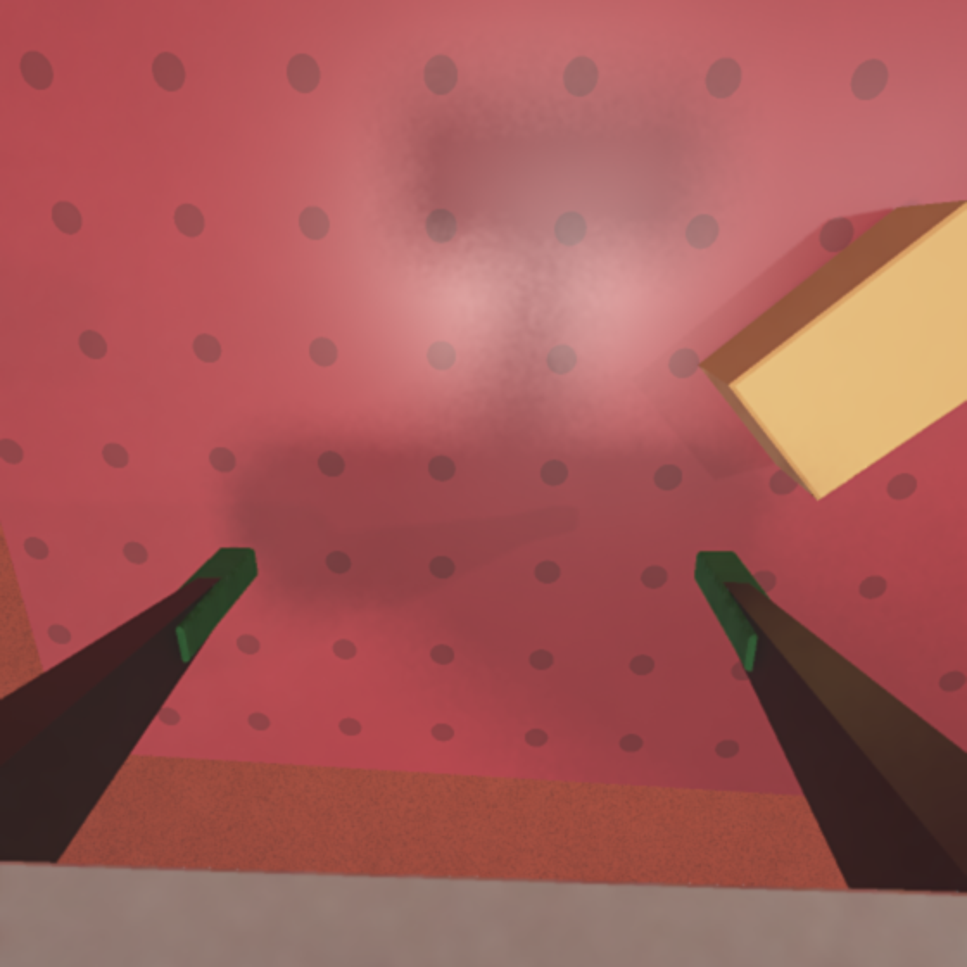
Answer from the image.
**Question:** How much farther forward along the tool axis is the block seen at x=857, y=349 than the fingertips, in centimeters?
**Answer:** About 1.8 centimeters, forward only.

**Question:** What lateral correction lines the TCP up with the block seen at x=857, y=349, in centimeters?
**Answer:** Approximately 9.2 centimeters to the right.

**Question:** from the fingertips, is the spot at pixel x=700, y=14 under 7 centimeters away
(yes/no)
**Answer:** no

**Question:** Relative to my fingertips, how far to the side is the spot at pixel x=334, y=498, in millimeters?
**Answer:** 49 millimeters to the left to line up with the spot at pixel x=334, y=498.

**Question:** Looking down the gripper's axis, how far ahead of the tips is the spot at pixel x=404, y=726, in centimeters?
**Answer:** Around 5.3 centimeters to go.

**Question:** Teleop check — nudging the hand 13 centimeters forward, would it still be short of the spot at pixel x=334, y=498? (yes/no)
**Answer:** no

